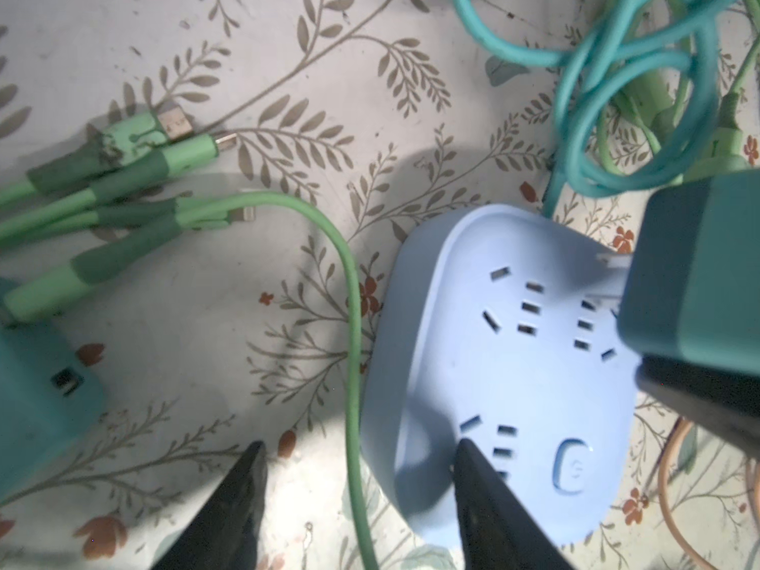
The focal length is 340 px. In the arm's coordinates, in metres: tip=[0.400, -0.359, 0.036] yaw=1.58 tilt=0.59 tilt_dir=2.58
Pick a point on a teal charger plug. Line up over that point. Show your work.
Teal charger plug: pixel (733, 268)
Spot straight below the gripper: (354, 464)
Gap right in the picture ≈ 0.060 m
Gap up in the picture ≈ 0.050 m
Picture right, in the arm's axes = (cos(yaw), sin(yaw)) = (cos(1.58), sin(1.58)) = (-0.009, 1.000)
Picture up, in the arm's axes = (-sin(yaw), cos(yaw)) = (-1.000, -0.009)
Move = gap right × picture right + gap up × picture up = 0.060 × (-0.009, 1.000) + 0.050 × (-1.000, -0.009) = (-0.051, 0.060) m
Goal = tip + move = (0.400, -0.359) + (-0.051, 0.060) = (0.349, -0.299) m
Length of the move = √((-0.051)² + 0.060²) = 0.079 m
Already lined up (within 0.02 m)? 0.079 ≥ 0.02, so no
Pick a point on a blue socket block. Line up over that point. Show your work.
Blue socket block: pixel (502, 363)
Spot straight below the gripper: (354, 464)
Gap right in the picture ≈ 0.045 m
Gap up in the picture ≈ 0.024 m
Picture right, in the arm's axes = (cos(yaw), sin(yaw)) = (cos(1.58), sin(1.58)) = (-0.009, 1.000)
Picture up, in the arm's axes = (-sin(yaw), cos(yaw)) = (-1.000, -0.009)
Move = gap right × picture right + gap up × picture up = 0.045 × (-0.009, 1.000) + 0.024 × (-1.000, -0.009) = (-0.024, 0.045) m
Goal = tip + move = (0.400, -0.359) + (-0.024, 0.045) = (0.376, -0.314) m
Length of the move = √((-0.024)² + 0.045²) = 0.051 m
Already lined up (within 0.02 m)? 0.051 ≥ 0.02, so no
